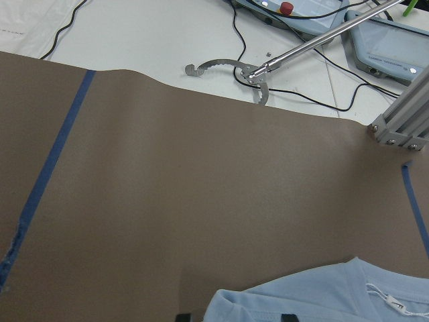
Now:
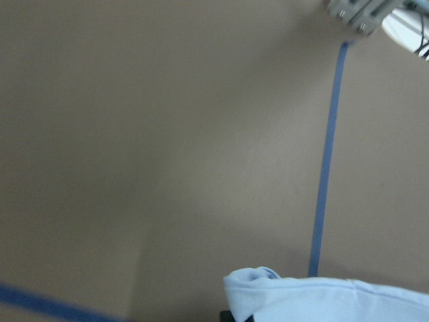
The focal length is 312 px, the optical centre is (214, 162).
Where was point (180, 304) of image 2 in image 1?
out of view
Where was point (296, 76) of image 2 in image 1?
[378, 218]
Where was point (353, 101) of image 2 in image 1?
out of view
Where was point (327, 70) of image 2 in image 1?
[400, 199]
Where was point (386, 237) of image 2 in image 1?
out of view
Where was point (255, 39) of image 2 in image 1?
[329, 192]
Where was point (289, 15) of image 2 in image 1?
[345, 155]
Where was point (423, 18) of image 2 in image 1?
out of view
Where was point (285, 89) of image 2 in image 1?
[376, 236]
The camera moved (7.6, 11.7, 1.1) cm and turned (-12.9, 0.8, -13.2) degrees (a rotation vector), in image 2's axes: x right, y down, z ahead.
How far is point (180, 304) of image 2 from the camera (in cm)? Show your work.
Same point in image 1: out of view, so can't triangulate
Depth by eye ≈ 23.3 cm
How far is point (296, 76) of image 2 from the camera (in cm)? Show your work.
Same point in image 1: (378, 218)
Lens distortion: small
Corrected for the turn = (378, 218) rotated by (12.9, -0.8, 13.2) degrees = (360, 182)
Parallax in y = 182 - 76 = 106 px
Pixels from centre = 182 - 162 = 20 px
Depth = (focal length * move down - pixels from centre * move ahead) / parallax = (312 * 11.7 - 20 * 1.1) / 106 = (3650.4 - 22) / 106 = 3628.4 / 106 = 34.2 cm
